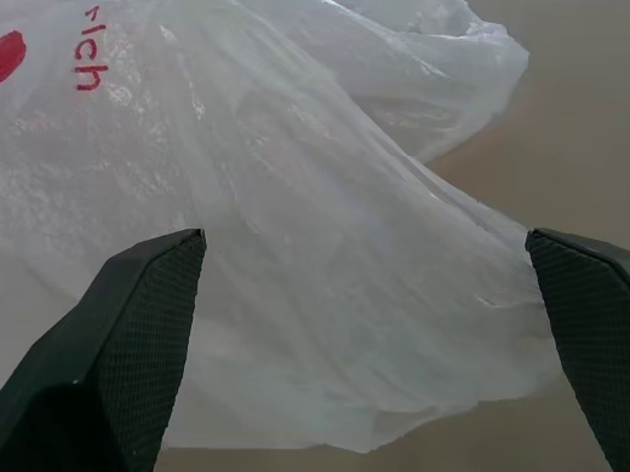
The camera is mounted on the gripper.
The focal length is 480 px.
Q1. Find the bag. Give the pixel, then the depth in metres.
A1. [298, 202], 0.112m

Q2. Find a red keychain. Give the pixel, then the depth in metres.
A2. no red keychain in this image

